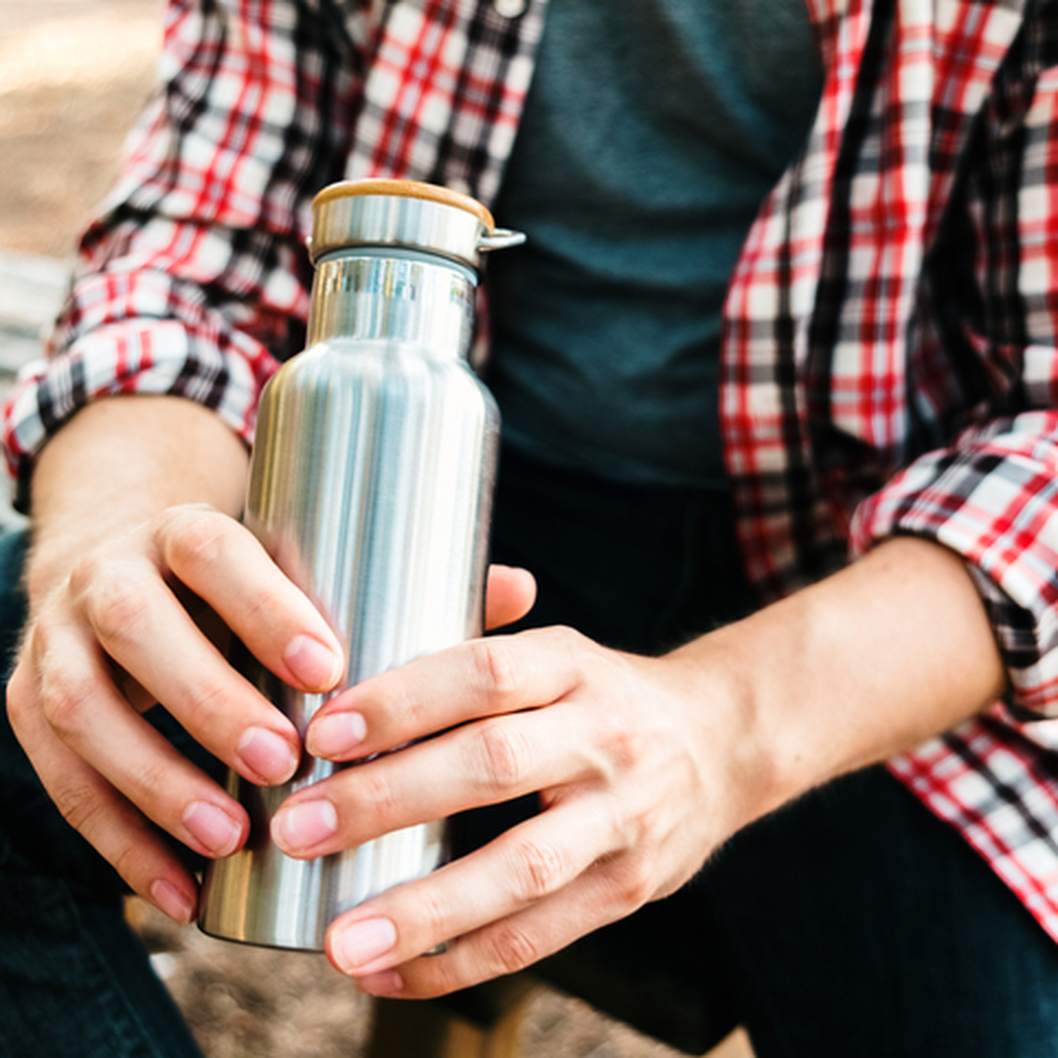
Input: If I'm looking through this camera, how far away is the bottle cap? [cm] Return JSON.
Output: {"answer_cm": 51.4}
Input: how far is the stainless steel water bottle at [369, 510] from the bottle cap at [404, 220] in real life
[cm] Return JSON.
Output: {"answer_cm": 8.2}
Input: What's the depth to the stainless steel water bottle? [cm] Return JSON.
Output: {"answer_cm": 52.4}
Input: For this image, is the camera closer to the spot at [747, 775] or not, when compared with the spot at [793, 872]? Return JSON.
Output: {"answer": true}
